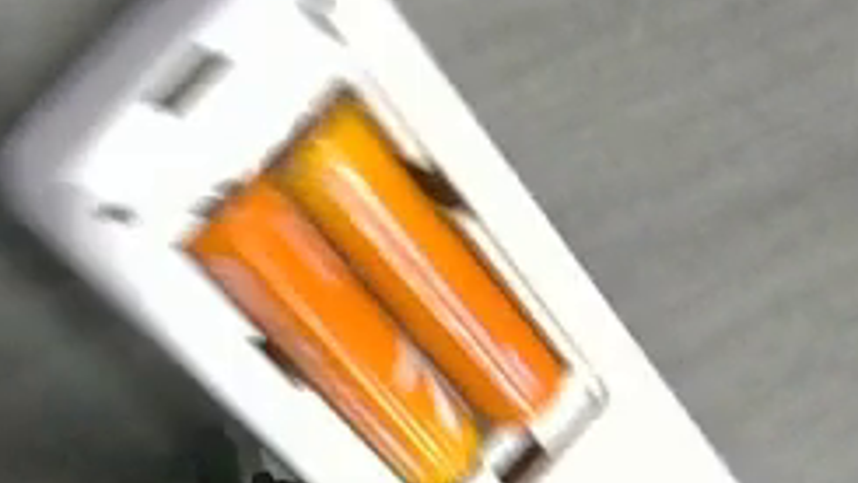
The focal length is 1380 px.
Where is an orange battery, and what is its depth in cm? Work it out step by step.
Pixel: (278, 267)
Edge pixels: (306, 376), (381, 308)
Span in the image = √((381 - 306)² + (376 - 308)²) = 101 px
True span ≈ 1.0 cm
Distance from the camera = focal length × true span / span in the image = 1380 × 1.0 / 101 = 13.7 cm
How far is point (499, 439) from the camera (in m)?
0.148
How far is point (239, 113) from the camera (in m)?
0.125
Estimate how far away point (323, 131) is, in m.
0.128
